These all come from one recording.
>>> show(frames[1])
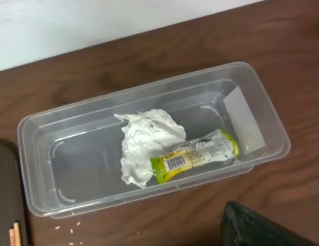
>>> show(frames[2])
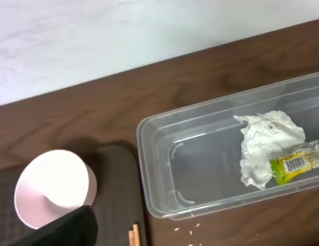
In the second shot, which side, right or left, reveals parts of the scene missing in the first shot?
Left

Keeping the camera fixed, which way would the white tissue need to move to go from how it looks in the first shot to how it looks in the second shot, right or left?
Right

